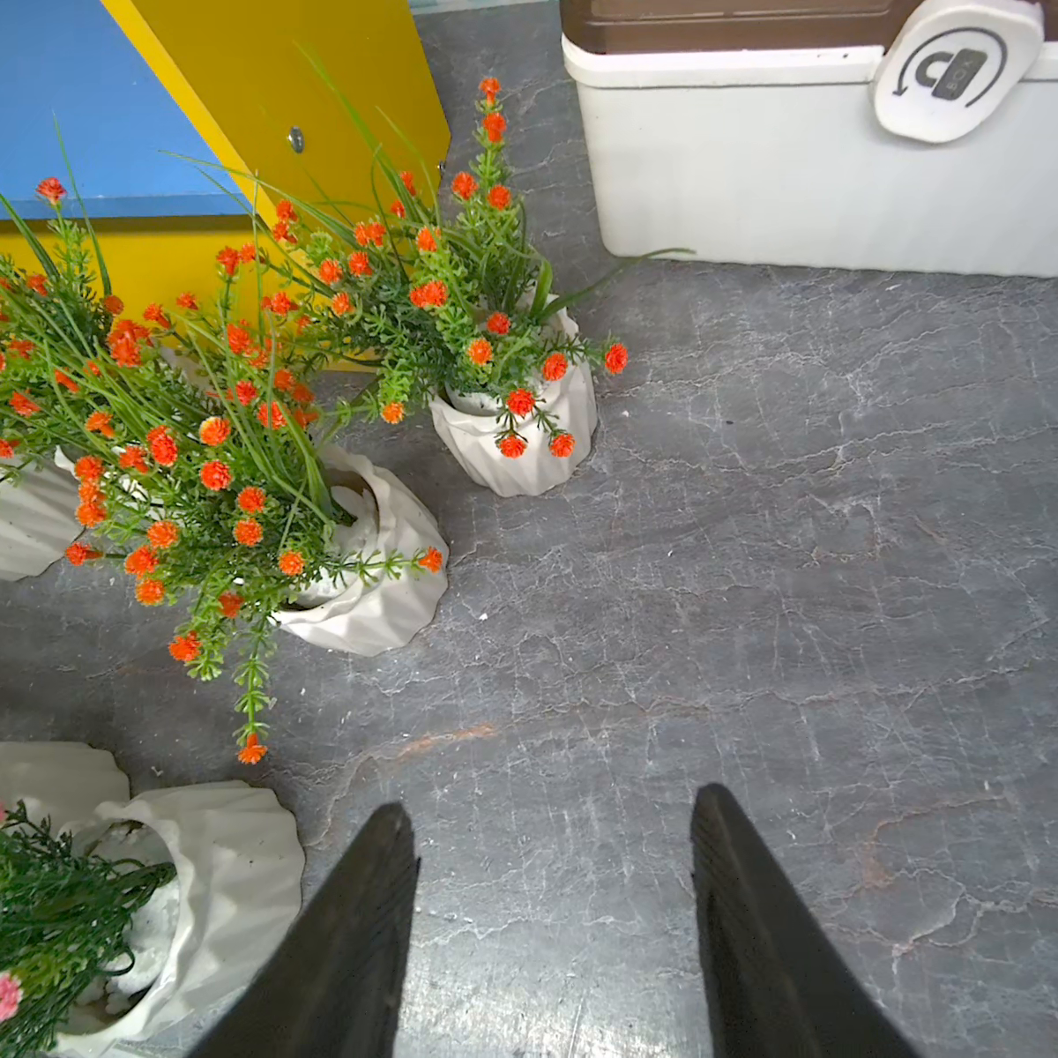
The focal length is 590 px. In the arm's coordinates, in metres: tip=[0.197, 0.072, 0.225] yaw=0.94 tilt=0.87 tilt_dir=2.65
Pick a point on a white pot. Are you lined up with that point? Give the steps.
White pot: pixel (16, 531)
Going straight down, the gripper lands at: (615, 801)
Gap right in the image ≈ -0.360 m
Gap up in the image ≈ 0.138 m
Image right, in the arm's axes = (cos(yaw), sin(yaw)) = (cos(0.94), sin(0.94)) = (0.590, 0.808)
Image up, in the arm's axes = (-sin(yaw), cos(yaw)) = (-0.808, 0.590)
Move = gap right × image right + gap up × image up = -0.360 × (0.590, 0.808) + 0.138 × (-0.808, 0.590) = (-0.324, -0.209) m
Target = tip + move = (0.197, 0.072) + (-0.324, -0.209) = (-0.127, -0.137) m
Length of the move = √((-0.324)² + (-0.209)²) = 0.386 m
Lined up (within 0.02 m)? 0.386 ≥ 0.02, so no
